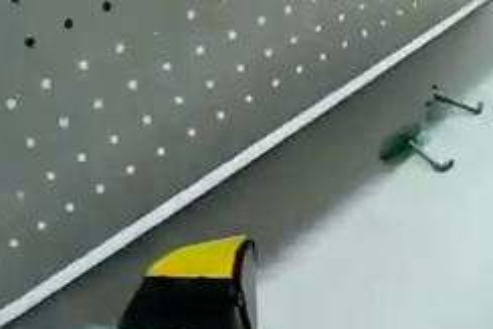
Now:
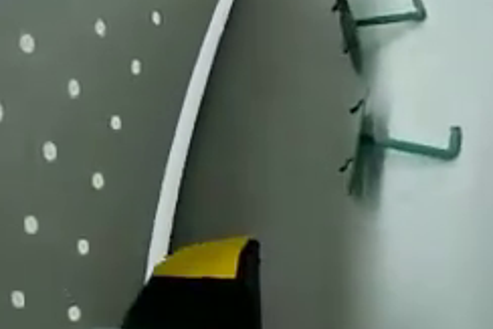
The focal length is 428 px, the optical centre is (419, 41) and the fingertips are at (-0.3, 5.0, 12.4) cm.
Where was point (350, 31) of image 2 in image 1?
[429, 101]
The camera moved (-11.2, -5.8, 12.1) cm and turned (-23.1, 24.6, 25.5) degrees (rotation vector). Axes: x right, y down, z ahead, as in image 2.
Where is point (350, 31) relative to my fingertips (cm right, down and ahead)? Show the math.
In image 1: (429, 101)
Lens distortion: small
With the camera's turn undone = (429, 101) rotated by (23.1, -24.6, -25.5) degrees = (224, -40)
Parallax in x = 224 - 350 = -126 px
Pixels from centre = 224 - 419 = -195 px
Depth = (focal length * move right - pixels from centre * move ahead) / parallax = (428 * (-11.2) - (-195) * 12.1) / (-126) = (-4793.6 - (-2359.5)) / (-126) = -2434.1 / (-126) = 19.3 cm
Right of the camera = (x - centre x) * depth / focal length = (350 - 419) * 19.3 / 428 = -3.1 cm
Down from the camera = (y - centre y) * depth / focal length = (31 - 41) * 19.3 / 428 = -0.5 cm
From the fingertips = (right, down, depth) - fingertips = (-3.1, -0.5, 19.3) - (-0.3, 5.0, 12.4) = (-2.8, -5.5, 6.9) cm
If I closed now, would that point be between the fingertips? no
